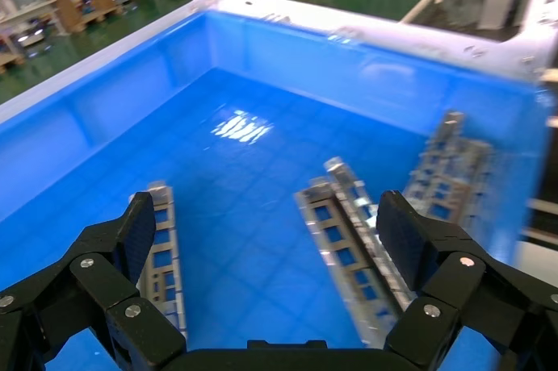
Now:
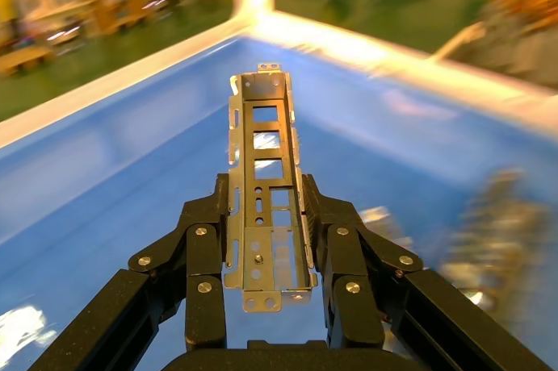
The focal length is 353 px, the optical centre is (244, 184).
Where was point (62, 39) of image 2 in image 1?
[29, 41]
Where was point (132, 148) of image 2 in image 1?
[106, 130]
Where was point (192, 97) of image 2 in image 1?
[160, 77]
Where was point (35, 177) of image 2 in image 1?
[14, 164]
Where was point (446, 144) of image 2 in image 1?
[401, 95]
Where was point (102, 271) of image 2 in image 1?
hidden
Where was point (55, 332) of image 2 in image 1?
hidden
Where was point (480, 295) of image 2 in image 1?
hidden
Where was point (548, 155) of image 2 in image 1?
[490, 93]
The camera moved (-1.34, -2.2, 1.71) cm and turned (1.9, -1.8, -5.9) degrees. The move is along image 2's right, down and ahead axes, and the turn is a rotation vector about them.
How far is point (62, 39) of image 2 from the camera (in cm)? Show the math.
Same point in image 1: (29, 41)
Lens distortion: small
Corrected for the turn = (29, 41) rotated by (-1.9, 1.8, 5.9) degrees = (61, 37)
Parallax in y = 37 - 39 = -2 px, too small to triangulate
Estimated depth ≈ 254.6 cm
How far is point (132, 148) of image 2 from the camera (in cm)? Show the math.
Same point in image 1: (106, 130)
Lens distortion: small
Corrected for the turn = (106, 130) rotated by (-1.9, 1.8, 5.9) degrees = (125, 129)
Parallax in y = 129 - 148 = -19 px
Pixels from centre = 129 - 184 = -55 px
Depth = (focal length × move down - pixels from centre × move ahead) / parallax = (353 × (-2.2) - (-55) × 1.71) / (-19) = (-776.6 - (-94.05)) / (-19) = -682.55 / (-19) = 35.9 cm
